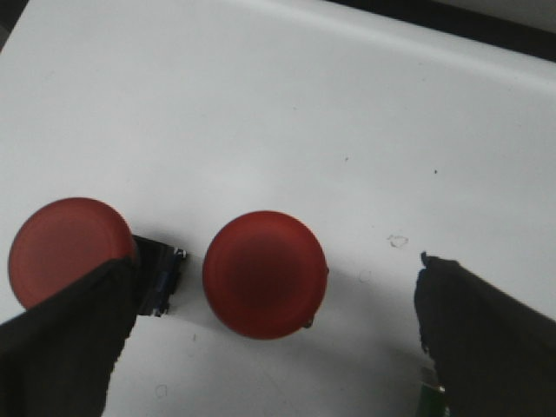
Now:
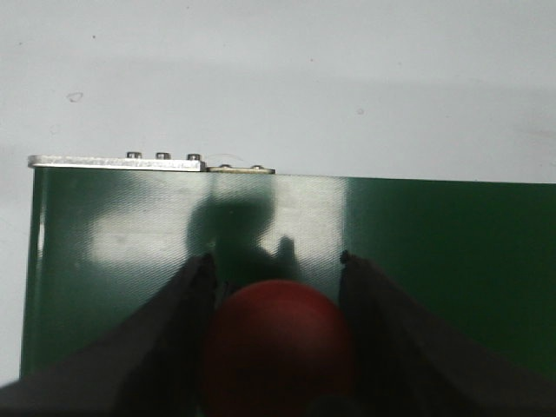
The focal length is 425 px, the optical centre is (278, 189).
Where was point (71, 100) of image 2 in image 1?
[393, 244]
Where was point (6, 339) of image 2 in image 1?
out of view
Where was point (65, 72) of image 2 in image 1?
[391, 205]
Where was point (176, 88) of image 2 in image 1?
[531, 261]
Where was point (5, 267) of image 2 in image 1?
out of view
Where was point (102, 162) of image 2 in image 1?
out of view
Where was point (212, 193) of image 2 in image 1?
out of view
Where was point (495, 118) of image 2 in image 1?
out of view
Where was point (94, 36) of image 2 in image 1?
[432, 169]
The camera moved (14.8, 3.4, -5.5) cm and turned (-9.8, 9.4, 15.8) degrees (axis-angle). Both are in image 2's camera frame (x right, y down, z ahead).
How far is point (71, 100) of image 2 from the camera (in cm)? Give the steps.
Match in image 1: (393, 244)
Lens distortion: small
With the camera's turn undone = (393, 244) rotated by (9.8, -9.4, -15.8) degrees = (322, 148)
Shift in x = 322 − 71 = 251 px
Pixels from centre = 322 − 278 = 44 px
Depth = (focal length × move right − pixels from centre × move ahead) / shift = (425 × 14.8 − 44 × (-5.5)) / 251 = (6290 − (-242)) / 251 = 6532 / 251 = 26.0 cm
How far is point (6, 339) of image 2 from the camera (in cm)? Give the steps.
Match in image 1: out of view, so can't triangulate
Depth ≈ 24.8 cm
